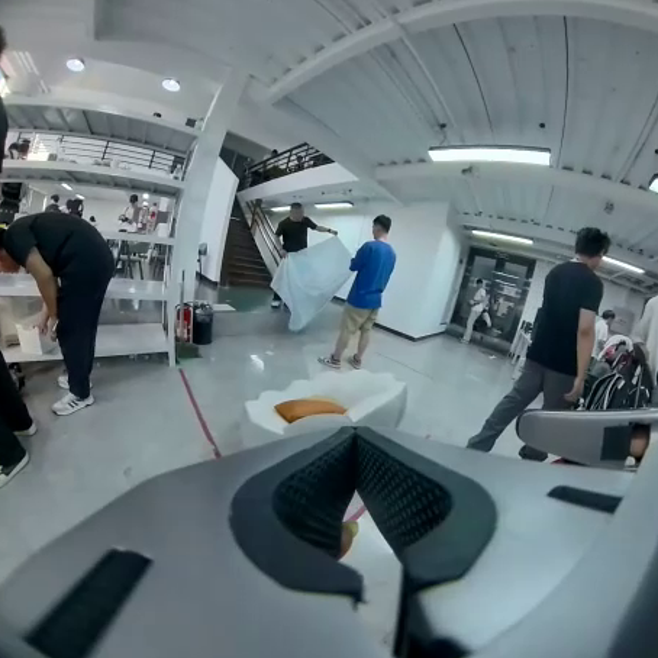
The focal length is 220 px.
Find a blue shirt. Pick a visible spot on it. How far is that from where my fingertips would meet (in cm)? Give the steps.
Where the fingertips would meet: pixel (366, 423), depth ~ 11.0 cm
Blue shirt: pixel (376, 257), depth ~ 218.5 cm
Ahead = object depth - fingertip depth = 218.5 - 11.0 = 207.5 cm
Right of the fingertips ~ 24.2 cm
Down from the fingertips ~ -72.7 cm
Straight-line distance = sqrt(ahead**2 + right**2 + down**2) = sqrt(207.5**2 + 24.2**2 + (-72.7)**2) = 221.2 cm
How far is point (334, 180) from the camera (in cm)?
372.5
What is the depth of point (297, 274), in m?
2.742
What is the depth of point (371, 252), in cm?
218.0
